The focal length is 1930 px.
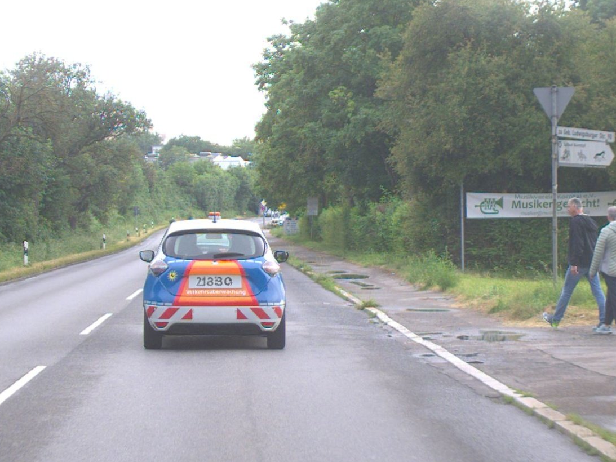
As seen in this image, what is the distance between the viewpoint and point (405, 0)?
78.4 m

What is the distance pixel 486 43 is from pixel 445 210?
6274mm

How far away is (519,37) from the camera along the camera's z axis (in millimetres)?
51461

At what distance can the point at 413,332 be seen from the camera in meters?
26.5

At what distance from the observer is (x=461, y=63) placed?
5179cm

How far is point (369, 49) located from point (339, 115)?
9.99 ft

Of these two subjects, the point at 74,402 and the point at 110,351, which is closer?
the point at 74,402

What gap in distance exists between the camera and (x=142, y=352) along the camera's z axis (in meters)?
21.8

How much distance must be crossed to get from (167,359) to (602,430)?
853 centimetres

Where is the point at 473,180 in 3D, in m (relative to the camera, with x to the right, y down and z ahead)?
(4.46, -1.34, 52.13)

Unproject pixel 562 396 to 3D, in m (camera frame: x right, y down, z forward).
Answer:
(2.16, 1.40, 16.42)

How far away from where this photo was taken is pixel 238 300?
21811 millimetres

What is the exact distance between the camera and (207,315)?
21.6 metres

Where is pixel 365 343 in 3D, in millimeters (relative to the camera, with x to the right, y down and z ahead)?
(718, 1393, 24088)

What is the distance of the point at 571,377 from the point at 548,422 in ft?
11.5

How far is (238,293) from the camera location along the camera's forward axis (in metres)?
21.8

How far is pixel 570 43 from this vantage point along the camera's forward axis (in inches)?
2009

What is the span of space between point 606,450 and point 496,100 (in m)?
38.8

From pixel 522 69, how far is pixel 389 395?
3481 centimetres

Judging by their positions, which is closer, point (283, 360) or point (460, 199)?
point (283, 360)

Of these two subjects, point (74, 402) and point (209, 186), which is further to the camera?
point (209, 186)

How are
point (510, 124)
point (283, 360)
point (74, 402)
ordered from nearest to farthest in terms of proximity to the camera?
point (74, 402) → point (283, 360) → point (510, 124)

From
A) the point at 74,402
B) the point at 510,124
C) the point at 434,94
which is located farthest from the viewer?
the point at 434,94
